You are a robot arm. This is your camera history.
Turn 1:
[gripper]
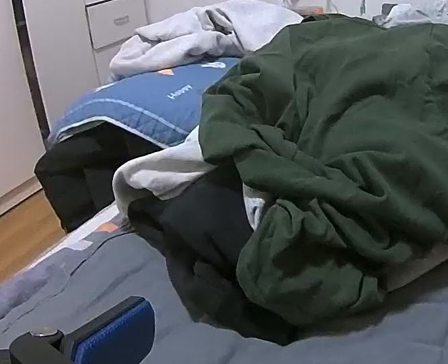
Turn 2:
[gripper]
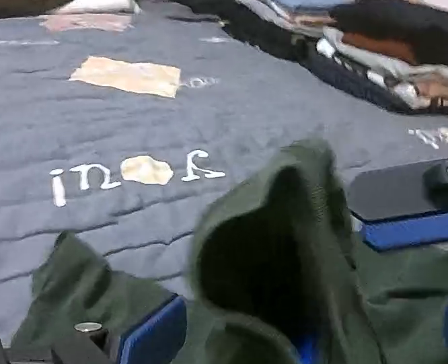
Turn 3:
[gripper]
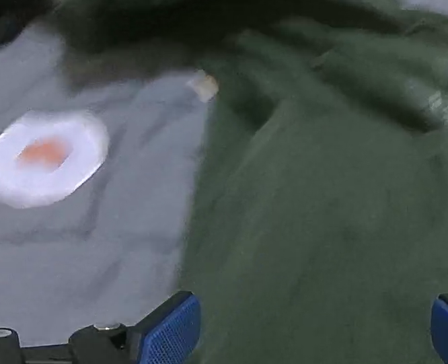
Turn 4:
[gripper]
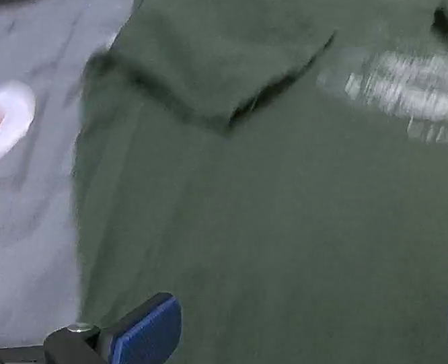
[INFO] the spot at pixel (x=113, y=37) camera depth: 39 centimeters
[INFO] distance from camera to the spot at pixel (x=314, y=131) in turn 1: 44 centimeters
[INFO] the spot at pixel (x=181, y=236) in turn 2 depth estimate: 44 centimeters
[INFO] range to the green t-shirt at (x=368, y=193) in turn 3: 29 centimeters
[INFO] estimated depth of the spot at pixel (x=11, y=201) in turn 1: 183 centimeters
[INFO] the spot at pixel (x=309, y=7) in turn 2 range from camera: 113 centimeters
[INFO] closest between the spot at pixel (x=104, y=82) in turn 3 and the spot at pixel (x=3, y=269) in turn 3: the spot at pixel (x=3, y=269) in turn 3
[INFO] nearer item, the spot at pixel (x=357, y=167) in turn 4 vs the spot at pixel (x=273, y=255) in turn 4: the spot at pixel (x=273, y=255) in turn 4
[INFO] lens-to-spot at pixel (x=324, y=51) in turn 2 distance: 106 centimeters
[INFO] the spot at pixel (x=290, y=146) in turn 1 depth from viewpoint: 41 centimeters
